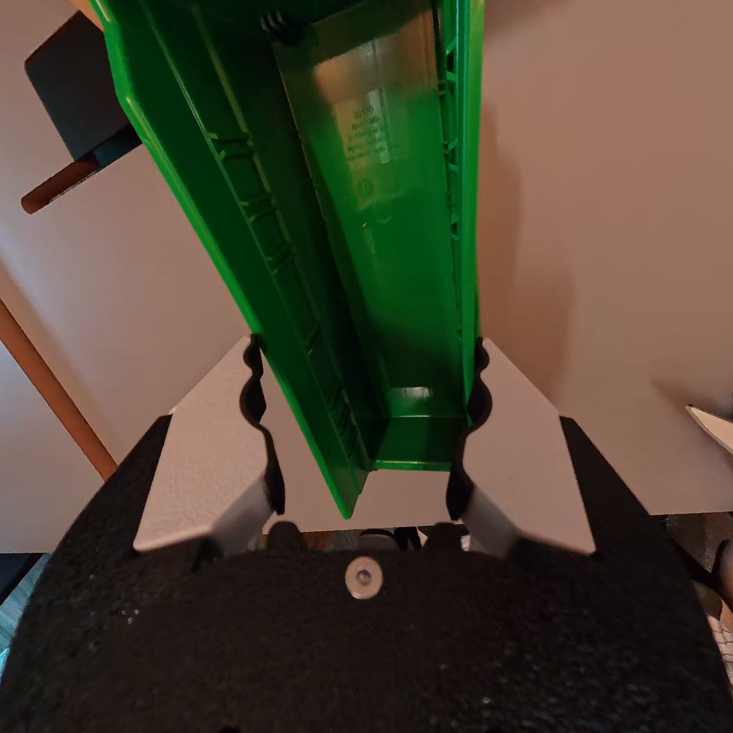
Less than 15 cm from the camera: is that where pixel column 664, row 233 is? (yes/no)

No.

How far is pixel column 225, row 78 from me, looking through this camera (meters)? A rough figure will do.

Its depth is about 0.13 m.

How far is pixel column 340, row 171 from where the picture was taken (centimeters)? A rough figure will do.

The camera is 18 cm from pixel column 340, row 171.

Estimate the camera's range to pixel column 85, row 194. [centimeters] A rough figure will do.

38 cm, roughly.

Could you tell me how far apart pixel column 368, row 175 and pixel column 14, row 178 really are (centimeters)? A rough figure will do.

Roughly 51 cm.

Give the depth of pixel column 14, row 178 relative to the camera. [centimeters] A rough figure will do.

I'd say 39 cm.

